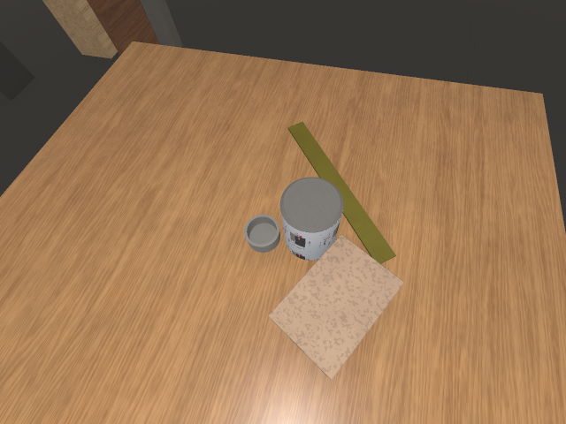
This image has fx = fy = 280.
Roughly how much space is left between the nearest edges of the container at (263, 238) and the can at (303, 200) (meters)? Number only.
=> 0.007
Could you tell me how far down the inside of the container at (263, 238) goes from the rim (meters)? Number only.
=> 0.021
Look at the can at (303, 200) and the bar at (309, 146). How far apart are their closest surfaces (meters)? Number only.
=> 0.027
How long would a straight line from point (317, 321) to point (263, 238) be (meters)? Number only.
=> 0.152
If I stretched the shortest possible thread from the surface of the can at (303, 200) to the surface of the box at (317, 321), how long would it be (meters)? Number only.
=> 0.004
